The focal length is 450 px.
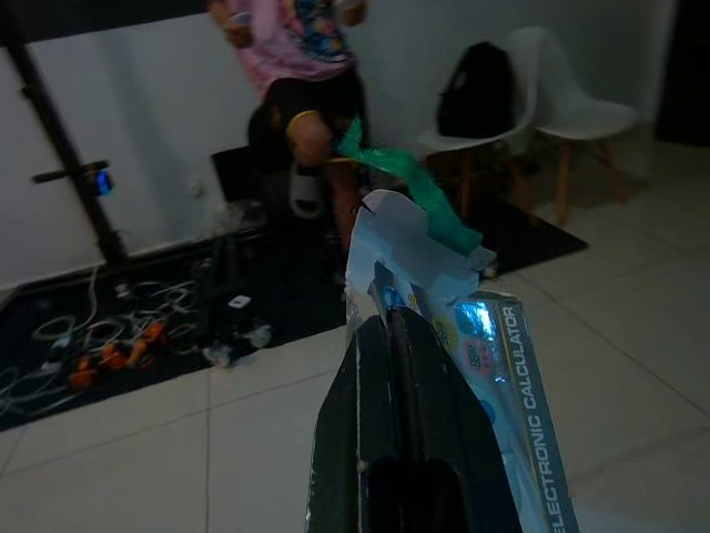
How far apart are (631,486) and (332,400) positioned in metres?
1.00

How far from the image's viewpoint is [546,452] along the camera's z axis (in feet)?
0.42

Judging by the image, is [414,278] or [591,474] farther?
[591,474]

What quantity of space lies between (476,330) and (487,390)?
0.02 meters

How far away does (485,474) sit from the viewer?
0.220 feet

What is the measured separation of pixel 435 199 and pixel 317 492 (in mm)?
105

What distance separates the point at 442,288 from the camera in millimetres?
144

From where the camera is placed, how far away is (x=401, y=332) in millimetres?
94

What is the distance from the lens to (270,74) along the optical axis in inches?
48.78

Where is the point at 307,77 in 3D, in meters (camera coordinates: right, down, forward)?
(-0.133, -0.516, 1.249)

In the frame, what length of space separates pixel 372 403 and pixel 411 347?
0.02m

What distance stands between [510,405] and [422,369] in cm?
6.6

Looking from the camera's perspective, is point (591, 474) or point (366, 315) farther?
point (591, 474)

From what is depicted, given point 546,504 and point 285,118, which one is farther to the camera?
point 285,118

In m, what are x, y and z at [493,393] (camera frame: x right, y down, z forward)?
(0.041, 0.039, 0.135)

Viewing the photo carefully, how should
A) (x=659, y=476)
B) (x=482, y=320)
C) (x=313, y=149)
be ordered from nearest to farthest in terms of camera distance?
(x=482, y=320) < (x=659, y=476) < (x=313, y=149)

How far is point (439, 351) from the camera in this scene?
88 millimetres

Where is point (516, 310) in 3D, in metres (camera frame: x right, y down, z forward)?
(0.054, 0.016, 0.149)

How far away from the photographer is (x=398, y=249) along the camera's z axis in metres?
0.14

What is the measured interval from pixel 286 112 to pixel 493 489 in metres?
1.21

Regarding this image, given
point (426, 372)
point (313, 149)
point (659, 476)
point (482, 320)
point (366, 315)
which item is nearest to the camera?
point (426, 372)

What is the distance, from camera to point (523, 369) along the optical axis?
14.1 centimetres

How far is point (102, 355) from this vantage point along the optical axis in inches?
55.94
